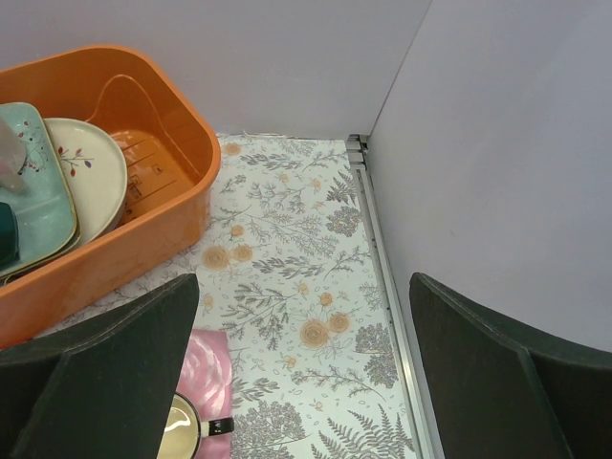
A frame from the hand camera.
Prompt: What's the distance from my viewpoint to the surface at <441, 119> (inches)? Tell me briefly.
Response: The surface at <441, 119> has a depth from the camera of 19.5 inches.

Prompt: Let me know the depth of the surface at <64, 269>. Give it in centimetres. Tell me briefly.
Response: From the viewpoint of this photo, the surface at <64, 269> is 35.9 centimetres away.

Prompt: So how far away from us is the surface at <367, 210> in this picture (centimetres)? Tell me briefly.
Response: Relative to the camera, the surface at <367, 210> sits at a depth of 66.1 centimetres.

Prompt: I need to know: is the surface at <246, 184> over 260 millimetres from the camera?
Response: yes

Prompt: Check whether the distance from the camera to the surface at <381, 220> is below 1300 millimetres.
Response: yes

